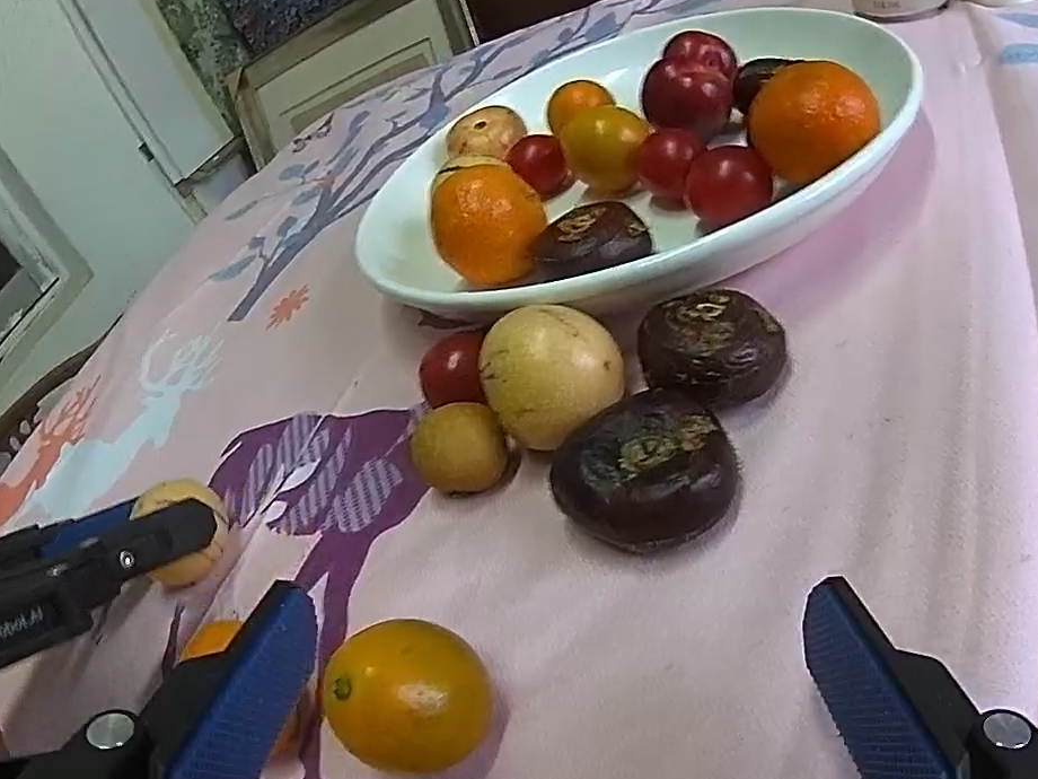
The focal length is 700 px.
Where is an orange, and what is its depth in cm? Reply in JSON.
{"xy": [812, 117], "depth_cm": 19.8}
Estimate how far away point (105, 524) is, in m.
0.226
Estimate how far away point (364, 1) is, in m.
1.196
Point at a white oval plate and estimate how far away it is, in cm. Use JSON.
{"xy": [680, 260], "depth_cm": 18.9}
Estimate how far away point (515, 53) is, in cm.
55.4
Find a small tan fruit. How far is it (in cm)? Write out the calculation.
Position in the image: (460, 448)
Endpoints: (413, 461), (504, 438)
Apparent size = √((504 - 413)² + (461 - 438)²) = 94 px
Actual size ≈ 2.9 cm
Depth = focal length · actual size / apparent size = 700 · 2.9 / 94 = 21.6 cm
